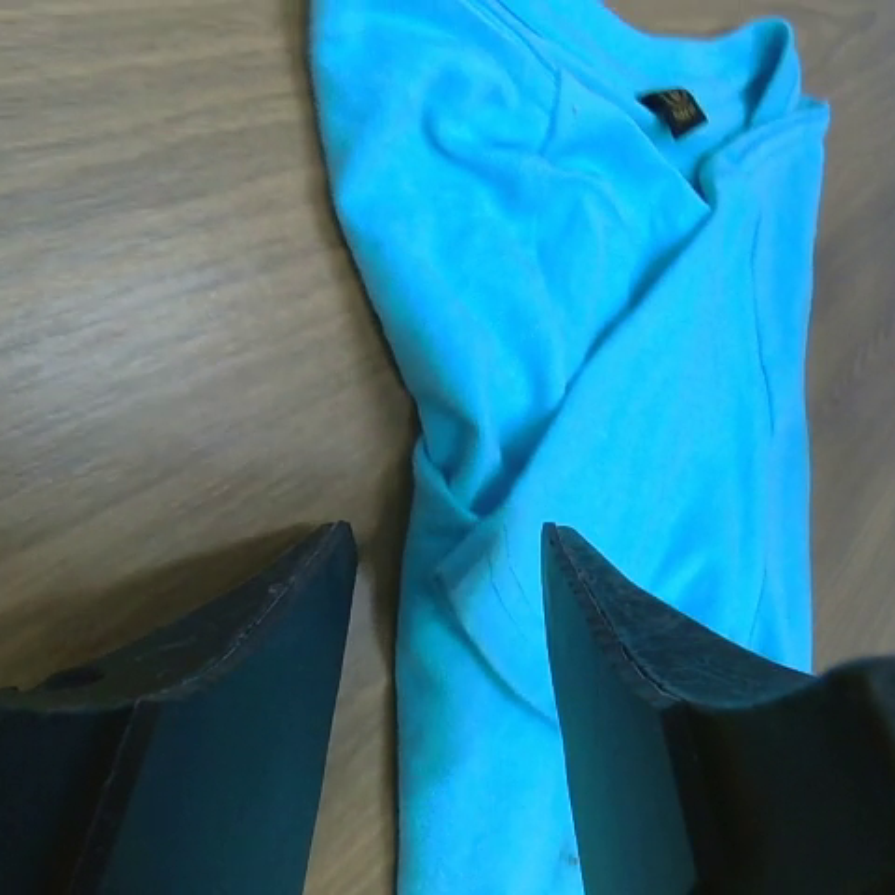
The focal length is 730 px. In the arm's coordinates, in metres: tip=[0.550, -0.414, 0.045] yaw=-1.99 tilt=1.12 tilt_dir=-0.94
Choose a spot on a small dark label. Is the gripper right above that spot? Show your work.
Small dark label: at (675, 107)
Going straight down, the gripper lands at: (402, 533)
Gap right in the image ≈ 0.095 m
Gap up in the image ≈ 0.121 m
Image right, in the arm's axes = (cos(yaw), sin(yaw)) = (cos(-1.99), sin(-1.99)) = (-0.407, -0.913)
Image up, in the arm's axes = (-sin(yaw), cos(yaw)) = (0.913, -0.407)
Move = gap right × image right + gap up × image up = 0.095 × (-0.407, -0.913) + 0.121 × (0.913, -0.407) = (0.072, -0.136) m
Target = tip + move = (0.550, -0.414) + (0.072, -0.136) = (0.622, -0.550) m
Length of the move = √(0.072² + (-0.136)²) = 0.154 m
Lined up (within 0.02 m)? 0.154 ≥ 0.02, so no
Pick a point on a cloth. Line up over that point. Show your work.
Cloth: at (588, 278)
Going straight down, the gripper lands at: (402, 533)
Gap right in the image ≈ 0.054 m
Gap up in the image ≈ 0.062 m
Image right, in the arm's axes = (cos(yaw), sin(yaw)) = (cos(-1.99), sin(-1.99)) = (-0.407, -0.913)
Image up, in the arm's axes = (-sin(yaw), cos(yaw)) = (0.913, -0.407)
Move = gap right × image right + gap up × image up = 0.054 × (-0.407, -0.913) + 0.062 × (0.913, -0.407) = (0.035, -0.075) m
Target = tip + move = (0.550, -0.414) + (0.035, -0.075) = (0.585, -0.489) m
Length of the move = √(0.035² + (-0.075)²) = 0.083 m
Lined up to begin with (within 0.02 m)? 0.083 ≥ 0.02, so no
